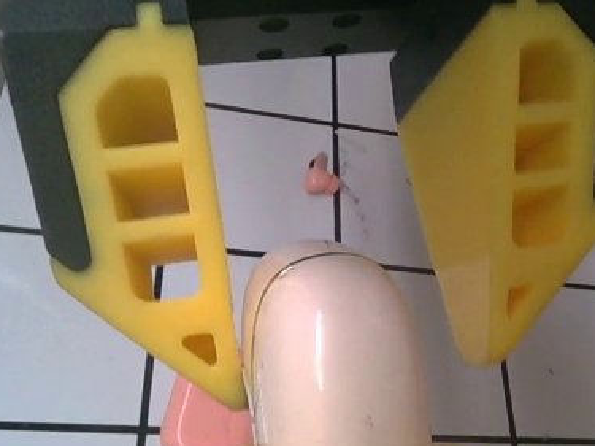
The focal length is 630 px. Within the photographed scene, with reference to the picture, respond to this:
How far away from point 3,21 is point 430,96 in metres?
0.076

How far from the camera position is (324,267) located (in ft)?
0.271

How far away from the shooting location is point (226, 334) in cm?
9.8

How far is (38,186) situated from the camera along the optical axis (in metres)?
0.091

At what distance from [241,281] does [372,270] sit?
268mm

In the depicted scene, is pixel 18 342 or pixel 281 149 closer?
pixel 18 342

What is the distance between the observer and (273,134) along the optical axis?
15.77 inches

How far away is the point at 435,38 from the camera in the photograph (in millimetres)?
121

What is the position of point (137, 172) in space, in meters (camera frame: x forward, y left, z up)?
(0.093, 0.023, 0.007)

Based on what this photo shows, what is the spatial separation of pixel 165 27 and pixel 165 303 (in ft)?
0.132

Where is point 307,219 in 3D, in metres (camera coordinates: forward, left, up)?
(0.376, -0.006, 0.002)

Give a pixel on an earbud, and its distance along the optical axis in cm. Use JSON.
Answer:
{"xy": [316, 170], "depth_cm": 37.8}

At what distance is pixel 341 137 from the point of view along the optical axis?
1.350ft

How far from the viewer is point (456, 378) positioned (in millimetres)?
347

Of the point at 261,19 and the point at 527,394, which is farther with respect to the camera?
the point at 527,394

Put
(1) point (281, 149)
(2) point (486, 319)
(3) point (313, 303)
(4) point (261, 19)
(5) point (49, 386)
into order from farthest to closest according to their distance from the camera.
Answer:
(1) point (281, 149), (5) point (49, 386), (4) point (261, 19), (2) point (486, 319), (3) point (313, 303)

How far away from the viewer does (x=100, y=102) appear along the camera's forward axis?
90mm

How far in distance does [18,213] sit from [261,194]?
0.132 m
